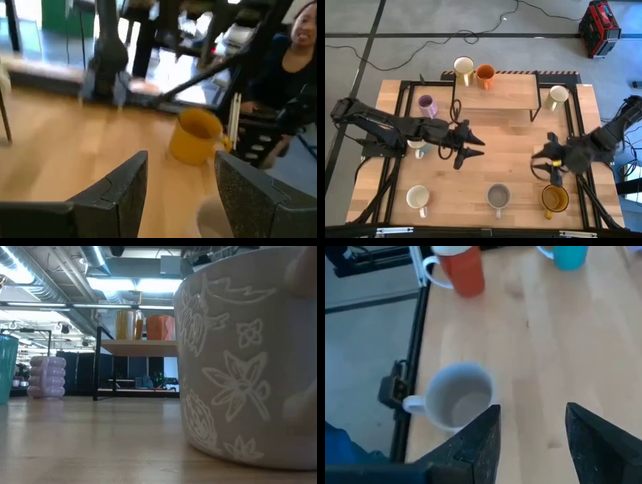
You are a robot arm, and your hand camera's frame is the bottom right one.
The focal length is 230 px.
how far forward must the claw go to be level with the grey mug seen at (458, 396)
~26.6 centimeters

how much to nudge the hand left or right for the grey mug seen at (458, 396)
10.2 centimeters left

